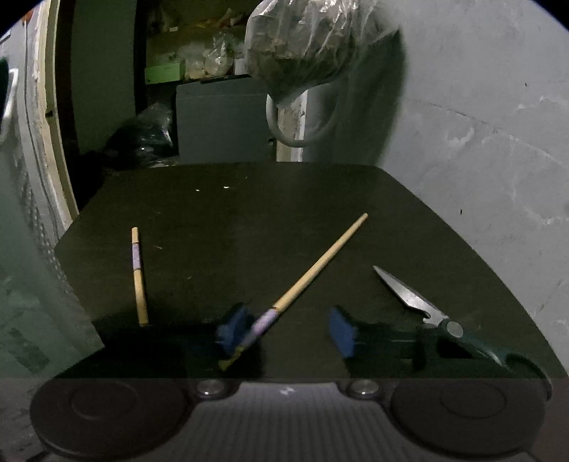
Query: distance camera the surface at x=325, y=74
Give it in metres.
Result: The depth is 0.324 m.
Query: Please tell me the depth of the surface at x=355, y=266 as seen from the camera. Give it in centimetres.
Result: Somewhere near 22.3 cm.
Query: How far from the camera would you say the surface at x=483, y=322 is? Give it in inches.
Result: Roughly 6.7 in from the viewpoint.
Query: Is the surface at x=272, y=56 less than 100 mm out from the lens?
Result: nope
